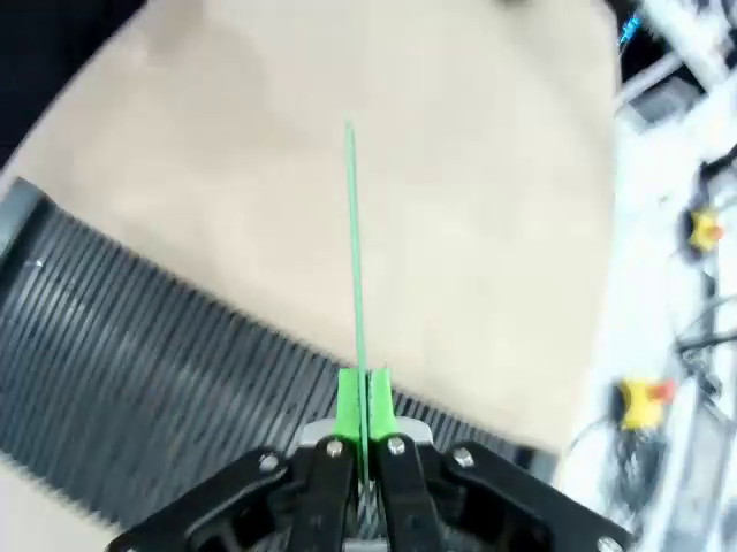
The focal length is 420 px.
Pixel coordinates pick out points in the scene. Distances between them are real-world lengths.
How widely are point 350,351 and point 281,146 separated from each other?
179 mm

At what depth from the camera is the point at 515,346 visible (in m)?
0.38

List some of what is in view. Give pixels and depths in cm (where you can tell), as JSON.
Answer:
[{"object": "PCB", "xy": [356, 268]}, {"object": "rack", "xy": [139, 334], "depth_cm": 24.7}]

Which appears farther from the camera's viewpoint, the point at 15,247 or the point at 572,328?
the point at 572,328

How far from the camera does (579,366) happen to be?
1.321 ft

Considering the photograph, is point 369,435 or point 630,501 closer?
point 369,435

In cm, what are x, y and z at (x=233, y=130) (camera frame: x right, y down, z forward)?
(-11.4, -12.8, 32.4)

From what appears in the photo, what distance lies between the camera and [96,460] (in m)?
0.21

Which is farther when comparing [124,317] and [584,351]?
[584,351]

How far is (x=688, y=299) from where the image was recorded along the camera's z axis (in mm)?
779

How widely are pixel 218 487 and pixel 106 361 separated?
0.650 feet

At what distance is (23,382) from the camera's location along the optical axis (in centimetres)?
20.7

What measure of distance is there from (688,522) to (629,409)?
0.39 m

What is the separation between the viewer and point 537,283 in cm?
40.2

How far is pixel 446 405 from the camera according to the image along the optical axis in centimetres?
33.7

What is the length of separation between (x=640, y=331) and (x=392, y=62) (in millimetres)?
660

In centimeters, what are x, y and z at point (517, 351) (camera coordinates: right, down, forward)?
(14.2, 6.6, 37.6)

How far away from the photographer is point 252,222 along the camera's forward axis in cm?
31.4
